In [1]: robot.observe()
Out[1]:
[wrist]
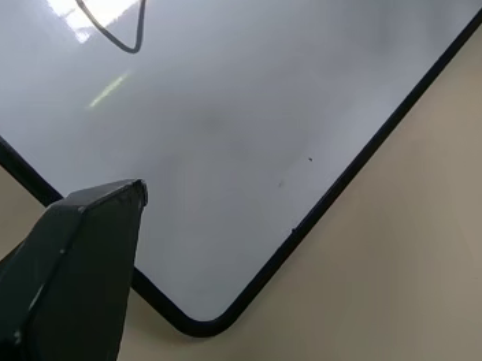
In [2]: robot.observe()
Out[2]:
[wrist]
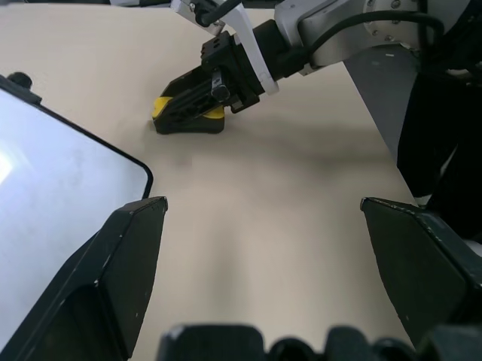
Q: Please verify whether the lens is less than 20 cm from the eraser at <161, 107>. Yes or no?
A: no
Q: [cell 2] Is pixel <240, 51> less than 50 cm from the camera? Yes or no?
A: yes
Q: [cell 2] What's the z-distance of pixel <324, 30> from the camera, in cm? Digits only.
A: 23.6
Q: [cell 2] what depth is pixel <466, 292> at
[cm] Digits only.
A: 5.9
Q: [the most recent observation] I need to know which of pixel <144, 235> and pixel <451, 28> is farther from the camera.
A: pixel <451, 28>
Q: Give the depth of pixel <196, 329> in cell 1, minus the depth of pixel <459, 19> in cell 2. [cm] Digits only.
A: -4.8
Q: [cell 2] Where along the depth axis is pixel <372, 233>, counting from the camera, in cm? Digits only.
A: 9.6
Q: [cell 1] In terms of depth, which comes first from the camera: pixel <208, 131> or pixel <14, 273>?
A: pixel <14, 273>
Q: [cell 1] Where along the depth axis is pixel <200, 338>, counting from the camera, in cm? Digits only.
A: 17.3
